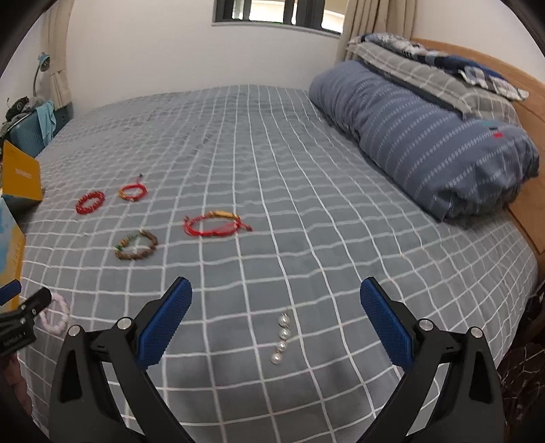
Q: Guess how far the spot at (430, 273) is from the lens.
A: That's 25 cm.
Q: Could you work out the distance between the spot at (430, 273) and the spot at (314, 382)?
A: Best guess: 23 cm.
Q: Between the spot at (341, 112) and the spot at (320, 113), how far is it?
A: Looks like 21 cm.
Q: Along the viewing direction, how far away is the spot at (320, 113)?
A: That's 83 cm.
Q: Which of these two is further from the camera: the spot at (290, 249), the spot at (341, 112)?
A: The spot at (341, 112) is further away.
Q: Depth reading at the spot at (314, 382)?
A: 16 cm from the camera.
